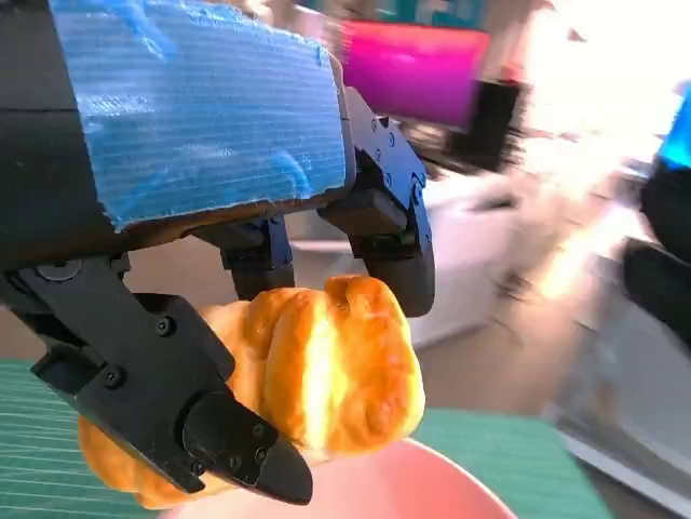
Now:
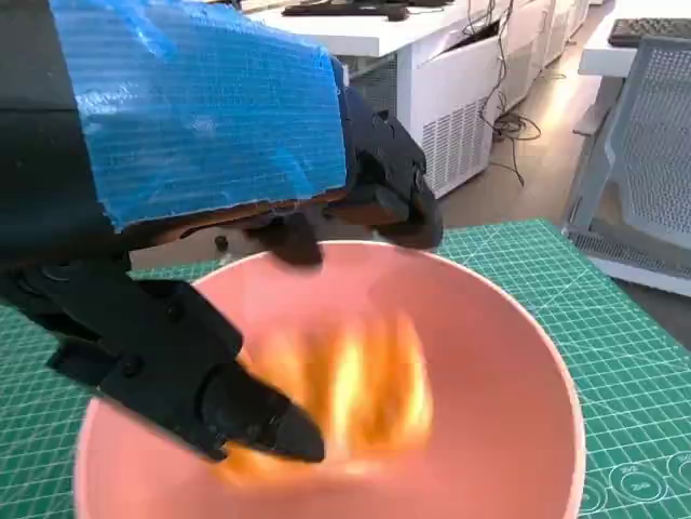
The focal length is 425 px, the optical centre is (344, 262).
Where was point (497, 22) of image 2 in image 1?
[513, 197]
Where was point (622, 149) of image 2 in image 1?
[619, 348]
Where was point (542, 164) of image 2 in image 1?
[539, 329]
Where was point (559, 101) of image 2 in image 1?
[559, 271]
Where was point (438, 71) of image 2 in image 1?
[456, 230]
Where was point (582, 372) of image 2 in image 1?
out of view
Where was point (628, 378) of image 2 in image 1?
out of view
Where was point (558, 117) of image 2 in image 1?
[557, 287]
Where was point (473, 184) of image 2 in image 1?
[470, 335]
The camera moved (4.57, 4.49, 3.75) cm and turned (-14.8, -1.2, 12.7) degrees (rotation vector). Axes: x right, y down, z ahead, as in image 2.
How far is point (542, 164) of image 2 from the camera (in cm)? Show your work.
In image 1: (539, 329)
Lens distortion: small
With the camera's turn undone = (539, 329) rotated by (14.8, 1.2, -12.7) degrees = (549, 173)
Parallax in y = 173 - 164 = 9 px, too small to triangulate
Depth ≈ 213.5 cm
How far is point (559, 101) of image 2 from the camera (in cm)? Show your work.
In image 1: (559, 271)
Lens distortion: small
With the camera's turn undone = (559, 271) rotated by (14.8, 1.2, -12.7) degrees = (564, 108)
Parallax in y = 108 - 101 = 7 px, too small to triangulate
Depth ≈ 288.1 cm
